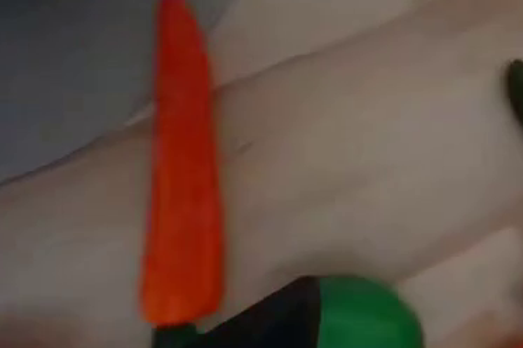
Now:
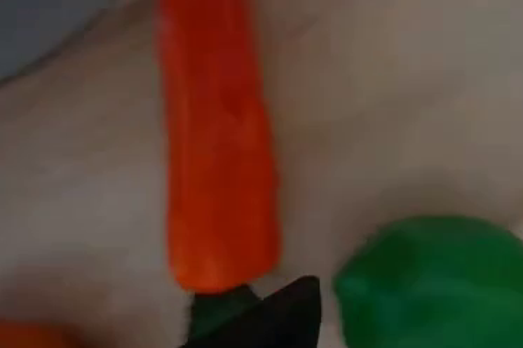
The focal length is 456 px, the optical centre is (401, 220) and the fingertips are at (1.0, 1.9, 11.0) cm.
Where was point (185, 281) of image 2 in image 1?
[151, 316]
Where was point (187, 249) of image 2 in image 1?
[156, 292]
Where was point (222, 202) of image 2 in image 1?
[185, 260]
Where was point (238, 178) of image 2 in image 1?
[198, 243]
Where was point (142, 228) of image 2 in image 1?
[116, 280]
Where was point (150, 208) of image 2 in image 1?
[124, 265]
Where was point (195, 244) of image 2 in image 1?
[163, 288]
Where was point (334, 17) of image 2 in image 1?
[270, 140]
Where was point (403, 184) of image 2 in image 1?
[315, 251]
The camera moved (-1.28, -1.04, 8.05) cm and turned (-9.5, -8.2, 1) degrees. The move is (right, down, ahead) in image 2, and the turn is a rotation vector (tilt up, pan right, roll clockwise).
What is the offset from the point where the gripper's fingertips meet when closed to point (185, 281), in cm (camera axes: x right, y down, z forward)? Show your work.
Same point in image 1: (151, 316)
Lens distortion: small
With the camera's turn undone = (151, 316) rotated by (9.5, 8.2, -1) degrees = (235, 239)
Disparity in x = 235 - 185 = 50 px
Pixels from centre = 235 - 401 = -166 px
Depth = (focal length × move right - pixels from centre × move ahead) / disparity = (456 × (-1.28) - (-166) × 8.05) / 50 = (-583.68 - (-1336.3)) / 50 = 752.62 / 50 = 15.1 cm
Right of the camera = (x - centre x) × depth / focal length = (185 - 401) × 15.1 / 456 = -7.2 cm
Down from the camera = (y - centre y) × depth / focal length = (281 - 220) × 15.1 / 456 = 2.0 cm
From the fingertips = (right, down, depth) - fingertips = (-7.2, 2.0, 15.1) - (1.0, 1.9, 11.0) = (-8.2, 0.1, 4.1) cm
Between the fingers? no
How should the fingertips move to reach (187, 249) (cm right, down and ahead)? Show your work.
Same point in image 1: (156, 292)
Lens distortion: small
With the camera's turn undone = (156, 292) rotated by (9.5, 8.2, -1) degrees = (238, 217)
Disparity in x = 238 - 187 = 51 px
Pixels from centre = 238 - 401 = -163 px
Depth = (focal length × move right - pixels from centre × move ahead) / disparity = (456 × (-1.28) - (-163) × 8.05) / 51 = (-583.68 - (-1312.15)) / 51 = 728.47 / 51 = 14.3 cm
Right of the camera = (x - centre x) × depth / focal length = (187 - 401) × 14.3 / 456 = -6.7 cm
Down from the camera = (y - centre y) × depth / focal length = (249 - 220) × 14.3 / 456 = 0.9 cm
From the fingertips = (right, down, depth) - fingertips = (-6.7, 0.9, 14.3) - (1.0, 1.9, 11.0) = (-7.7, -1.0, 3.3) cm
Between the fingers? no
